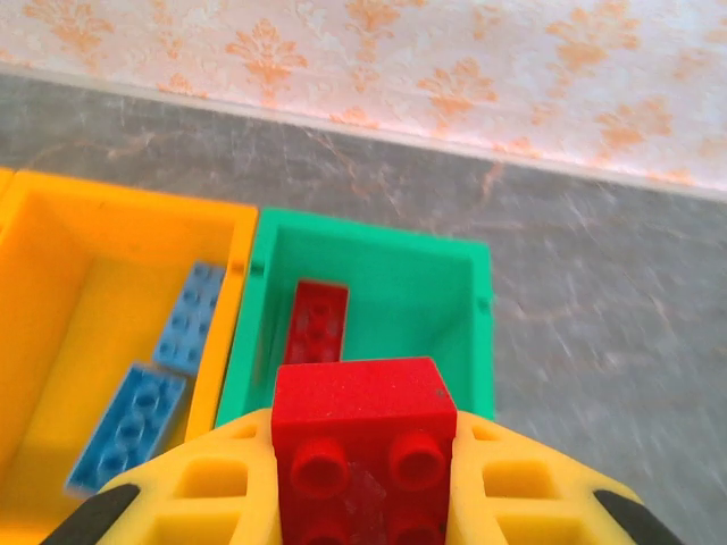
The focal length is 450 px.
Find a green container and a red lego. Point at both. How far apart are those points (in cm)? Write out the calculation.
Green container: at (369, 241), depth ≈ 22.8 cm
Red lego: at (364, 414), depth ≈ 7.3 cm
Difference across the image ≈ 4.0 cm
Depth difference = 22.8 − 7.3 = 15.5 cm
Total distance = √(difference across the image² + depth difference²) = √(4.0² + 15.5²) = 16.0 cm
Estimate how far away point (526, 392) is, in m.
0.287
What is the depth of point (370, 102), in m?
0.355
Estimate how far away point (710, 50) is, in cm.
28.6
